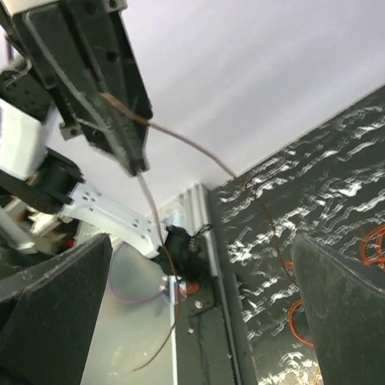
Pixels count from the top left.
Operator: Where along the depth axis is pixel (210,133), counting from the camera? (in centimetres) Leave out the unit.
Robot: 85.2
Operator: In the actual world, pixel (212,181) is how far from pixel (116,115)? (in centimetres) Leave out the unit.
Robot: 75.1
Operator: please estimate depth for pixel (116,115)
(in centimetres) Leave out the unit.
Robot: 20.9
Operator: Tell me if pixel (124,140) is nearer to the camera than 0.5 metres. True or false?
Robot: True.
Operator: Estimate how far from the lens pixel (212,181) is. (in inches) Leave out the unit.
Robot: 37.5
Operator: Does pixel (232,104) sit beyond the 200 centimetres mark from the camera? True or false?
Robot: False.
